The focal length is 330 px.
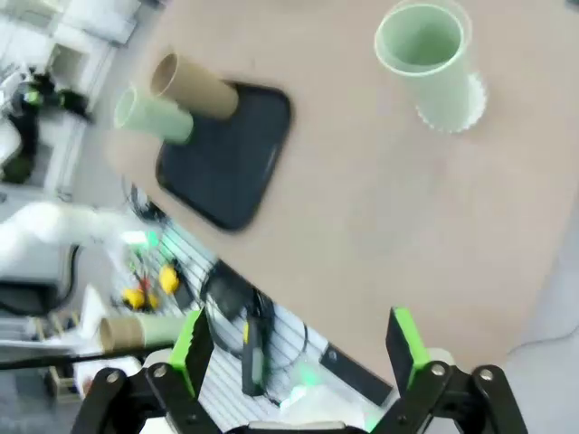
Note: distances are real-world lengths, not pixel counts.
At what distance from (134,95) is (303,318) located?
1.771 ft

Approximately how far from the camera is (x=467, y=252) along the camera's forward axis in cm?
35.2

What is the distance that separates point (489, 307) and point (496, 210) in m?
0.116

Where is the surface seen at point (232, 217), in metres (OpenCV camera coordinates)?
(-0.104, -0.017, 0.574)

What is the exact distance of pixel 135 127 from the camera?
574mm

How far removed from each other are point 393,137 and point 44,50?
13.741ft

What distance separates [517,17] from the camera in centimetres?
31.3

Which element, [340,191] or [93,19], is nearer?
[340,191]

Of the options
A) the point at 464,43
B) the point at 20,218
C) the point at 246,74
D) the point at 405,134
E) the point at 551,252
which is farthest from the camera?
the point at 20,218

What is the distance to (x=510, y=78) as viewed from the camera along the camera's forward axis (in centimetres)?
32.6

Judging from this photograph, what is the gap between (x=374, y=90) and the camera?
43.9 cm

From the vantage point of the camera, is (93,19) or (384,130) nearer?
(384,130)

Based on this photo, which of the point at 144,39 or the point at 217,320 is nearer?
the point at 217,320

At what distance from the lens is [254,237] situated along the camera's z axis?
1.776 feet

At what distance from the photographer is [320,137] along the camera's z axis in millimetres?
486

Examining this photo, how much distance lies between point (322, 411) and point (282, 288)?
0.760 feet

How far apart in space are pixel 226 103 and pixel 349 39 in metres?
0.253

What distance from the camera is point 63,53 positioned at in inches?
111.14

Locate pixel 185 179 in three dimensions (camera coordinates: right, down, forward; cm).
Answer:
(-22.3, -10.2, 66.8)

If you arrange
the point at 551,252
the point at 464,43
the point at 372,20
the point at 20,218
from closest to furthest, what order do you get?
the point at 464,43 < the point at 551,252 < the point at 372,20 < the point at 20,218

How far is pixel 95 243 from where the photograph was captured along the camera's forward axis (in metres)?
0.851

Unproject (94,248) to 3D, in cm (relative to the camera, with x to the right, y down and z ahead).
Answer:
(-200.3, 21.3, 293.0)

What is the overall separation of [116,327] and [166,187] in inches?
13.38
